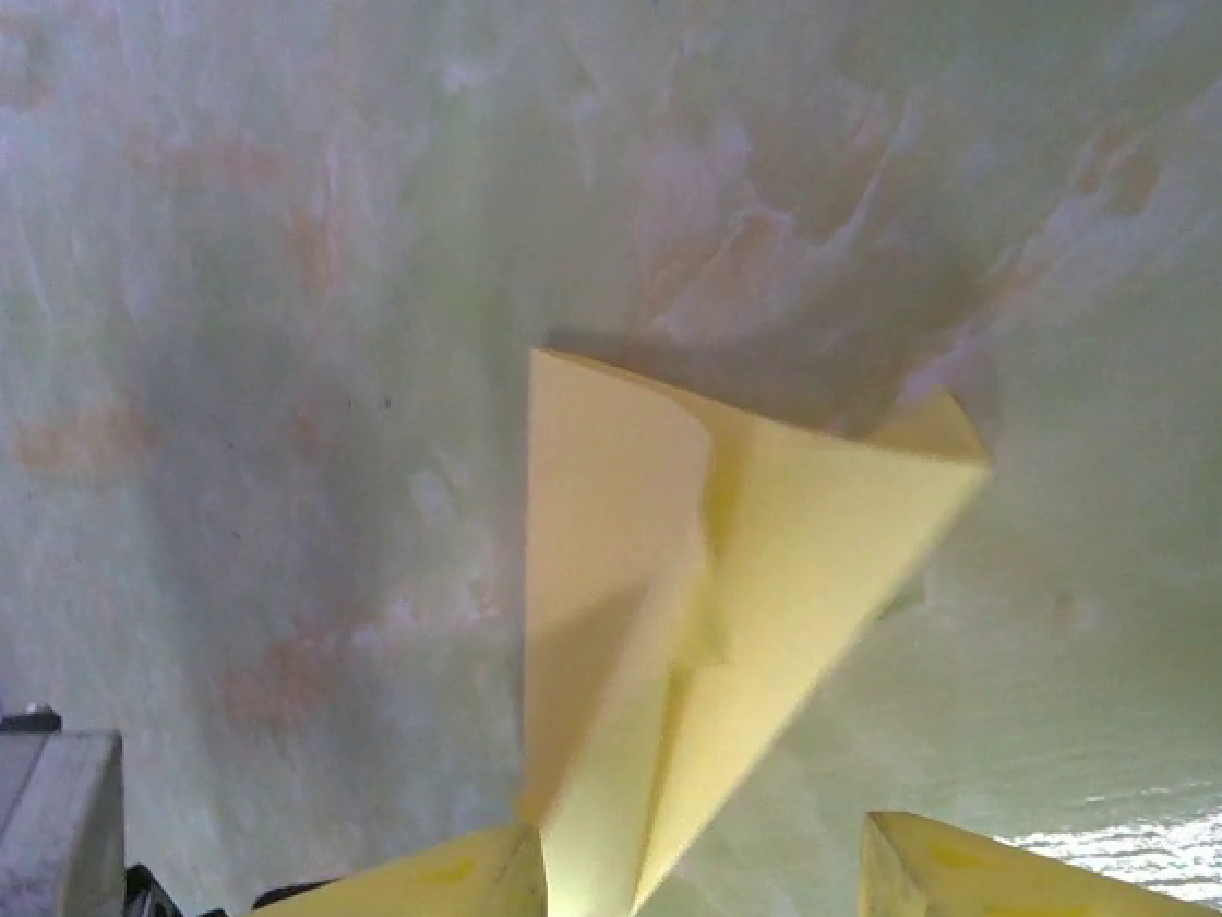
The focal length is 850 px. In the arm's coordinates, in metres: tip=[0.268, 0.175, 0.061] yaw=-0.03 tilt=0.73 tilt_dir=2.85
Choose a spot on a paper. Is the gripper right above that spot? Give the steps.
Paper: at (714, 546)
Where the gripper would land: (908, 700)
Error right in the image ≈ -0.035 m
Error up in the image ≈ 0.019 m
Image right, in the arm's axes = (cos(yaw), sin(yaw)) = (cos(-0.03), sin(-0.03)) = (1.000, -0.030)
Image up, in the arm's axes = (-sin(yaw), cos(yaw)) = (0.030, 1.000)
Move = error right × image right + error up × image up = -0.035 × (1.000, -0.030) + 0.019 × (0.030, 1.000) = (-0.034, 0.020) m
Goal = tip + move = (0.268, 0.175) + (-0.034, 0.020) = (0.234, 0.195) m
Length of the move = √((-0.034)² + 0.020²) = 0.039 m
Lined up (within 0.02 m)? 0.039 ≥ 0.02, so no
